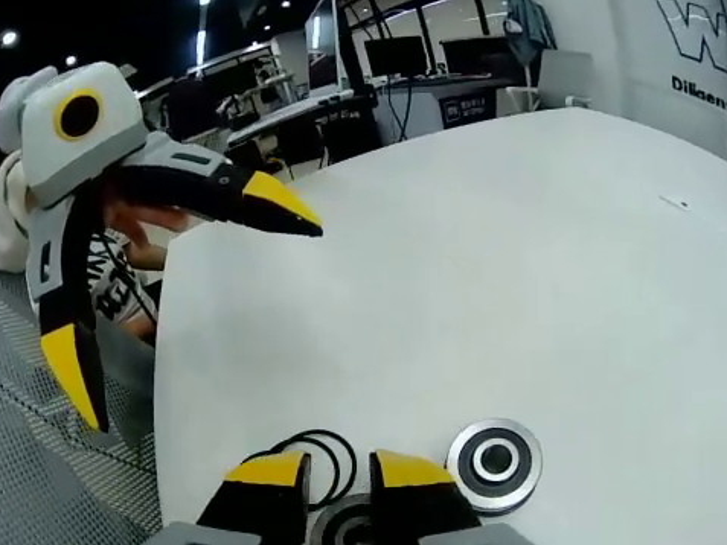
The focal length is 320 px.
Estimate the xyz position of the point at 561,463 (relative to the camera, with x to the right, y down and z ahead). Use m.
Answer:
(0.095, 0.084, 0.109)

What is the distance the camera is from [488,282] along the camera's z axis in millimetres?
221

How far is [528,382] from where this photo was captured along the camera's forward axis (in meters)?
0.150

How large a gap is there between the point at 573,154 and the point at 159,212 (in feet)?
1.809

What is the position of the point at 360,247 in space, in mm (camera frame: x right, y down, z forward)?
(-3, -23, 297)

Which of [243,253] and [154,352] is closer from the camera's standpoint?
[154,352]

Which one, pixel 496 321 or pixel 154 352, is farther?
pixel 154 352

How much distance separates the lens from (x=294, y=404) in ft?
0.562

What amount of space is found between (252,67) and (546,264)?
3996 mm

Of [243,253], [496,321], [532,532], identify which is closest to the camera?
[532,532]

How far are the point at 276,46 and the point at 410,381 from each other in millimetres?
5053

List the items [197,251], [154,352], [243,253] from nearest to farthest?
[154,352] < [243,253] < [197,251]

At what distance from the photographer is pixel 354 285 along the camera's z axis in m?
0.252

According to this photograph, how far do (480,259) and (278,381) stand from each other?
0.576 ft

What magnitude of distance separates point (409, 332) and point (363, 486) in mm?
100

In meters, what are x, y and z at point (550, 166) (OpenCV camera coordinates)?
(0.267, -0.153, 0.383)

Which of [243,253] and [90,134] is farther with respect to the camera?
[243,253]

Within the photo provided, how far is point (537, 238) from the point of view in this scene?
0.829ft

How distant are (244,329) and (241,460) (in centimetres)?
11.3

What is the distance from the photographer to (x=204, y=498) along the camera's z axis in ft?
0.410

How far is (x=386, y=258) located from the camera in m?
0.273

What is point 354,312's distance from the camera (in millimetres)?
226

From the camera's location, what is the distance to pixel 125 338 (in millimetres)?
227
